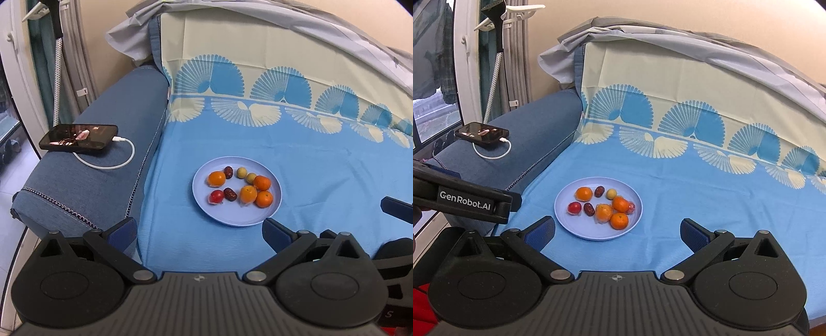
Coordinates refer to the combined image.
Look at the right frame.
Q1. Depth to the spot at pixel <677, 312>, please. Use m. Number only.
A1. 0.040

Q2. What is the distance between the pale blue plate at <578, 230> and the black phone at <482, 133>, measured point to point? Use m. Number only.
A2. 0.326

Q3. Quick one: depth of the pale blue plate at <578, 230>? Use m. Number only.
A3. 0.386

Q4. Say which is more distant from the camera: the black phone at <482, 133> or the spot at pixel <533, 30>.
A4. spot at pixel <533, 30>

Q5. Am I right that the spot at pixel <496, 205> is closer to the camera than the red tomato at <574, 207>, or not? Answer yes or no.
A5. yes

